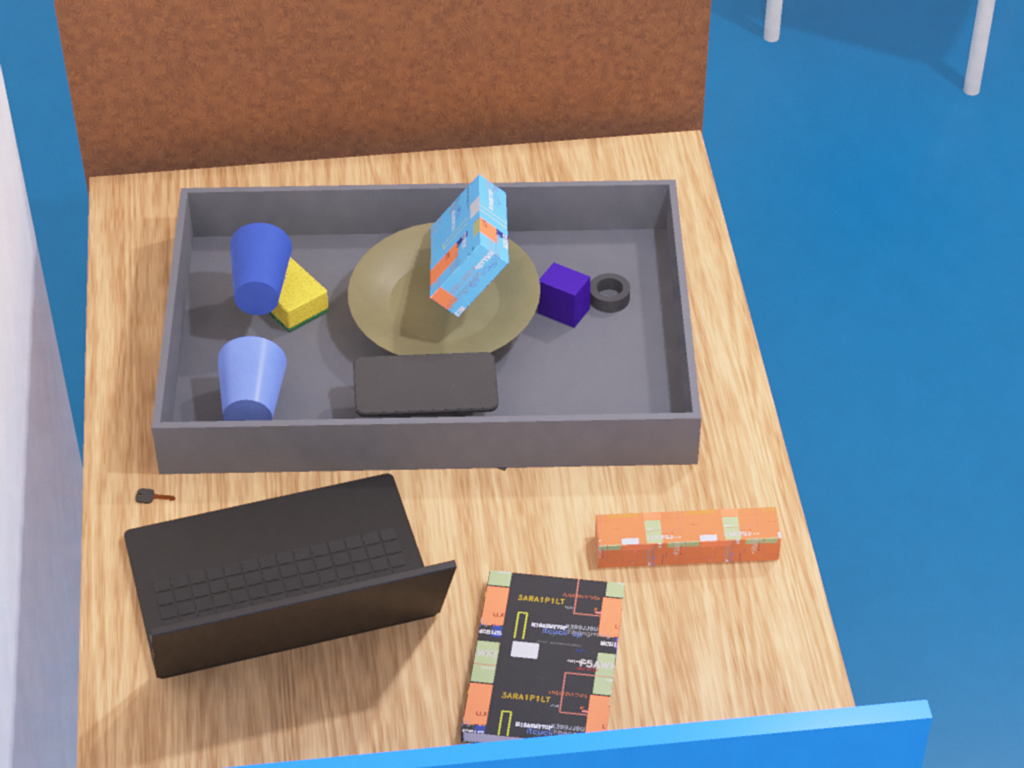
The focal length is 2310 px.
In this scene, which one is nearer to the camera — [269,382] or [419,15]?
[269,382]

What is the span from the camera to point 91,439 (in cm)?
260.9

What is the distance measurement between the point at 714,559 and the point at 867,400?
1185 mm

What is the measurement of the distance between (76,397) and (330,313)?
0.987 metres

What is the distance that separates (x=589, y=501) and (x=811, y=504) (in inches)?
38.50

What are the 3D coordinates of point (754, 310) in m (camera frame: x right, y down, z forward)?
(0.393, -0.119, 3.740)

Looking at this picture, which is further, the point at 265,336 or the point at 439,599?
the point at 265,336

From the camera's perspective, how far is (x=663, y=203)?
2.820 m

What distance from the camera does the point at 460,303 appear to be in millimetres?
2608

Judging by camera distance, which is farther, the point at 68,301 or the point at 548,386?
the point at 68,301

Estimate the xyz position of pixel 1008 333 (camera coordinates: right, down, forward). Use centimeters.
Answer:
(79.5, -8.1, 370.0)

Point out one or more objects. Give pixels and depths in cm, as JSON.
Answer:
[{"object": "key", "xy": [150, 495], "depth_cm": 254.5}, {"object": "cup", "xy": [259, 266], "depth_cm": 265.2}]

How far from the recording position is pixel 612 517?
8.120ft

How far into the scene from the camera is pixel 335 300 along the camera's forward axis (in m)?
2.762

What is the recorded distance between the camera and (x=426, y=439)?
8.331 ft

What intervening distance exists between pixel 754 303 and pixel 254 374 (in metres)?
1.363

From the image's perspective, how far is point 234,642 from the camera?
230.5cm

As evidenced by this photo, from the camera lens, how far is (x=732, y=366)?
2.685 meters
